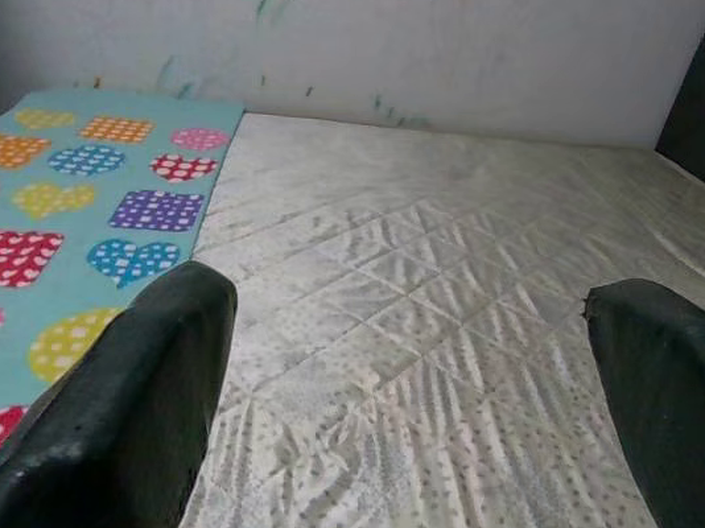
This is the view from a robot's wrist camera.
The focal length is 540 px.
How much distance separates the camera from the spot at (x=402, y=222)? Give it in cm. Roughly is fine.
99 cm
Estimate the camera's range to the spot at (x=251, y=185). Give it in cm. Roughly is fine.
105 cm
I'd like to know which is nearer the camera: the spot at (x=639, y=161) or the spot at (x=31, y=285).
the spot at (x=31, y=285)
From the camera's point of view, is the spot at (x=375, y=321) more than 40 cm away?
yes
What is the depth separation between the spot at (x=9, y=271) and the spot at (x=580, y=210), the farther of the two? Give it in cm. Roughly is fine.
41 cm
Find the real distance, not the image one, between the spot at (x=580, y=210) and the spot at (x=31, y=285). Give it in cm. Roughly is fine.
102 cm
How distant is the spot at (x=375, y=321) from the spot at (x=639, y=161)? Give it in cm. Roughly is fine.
111 cm
